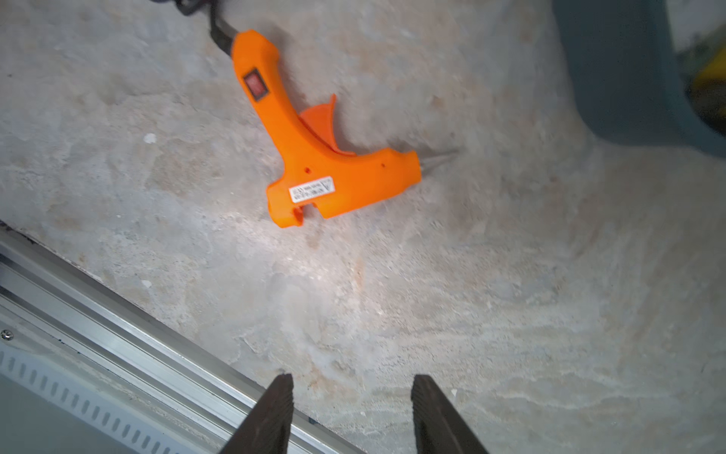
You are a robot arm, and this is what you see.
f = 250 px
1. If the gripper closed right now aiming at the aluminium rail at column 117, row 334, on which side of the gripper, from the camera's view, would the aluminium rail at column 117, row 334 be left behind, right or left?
left
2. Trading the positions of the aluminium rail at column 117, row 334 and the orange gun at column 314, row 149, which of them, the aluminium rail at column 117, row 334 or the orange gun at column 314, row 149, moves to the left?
the orange gun
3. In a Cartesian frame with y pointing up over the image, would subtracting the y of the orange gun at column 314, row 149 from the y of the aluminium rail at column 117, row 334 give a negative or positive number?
negative
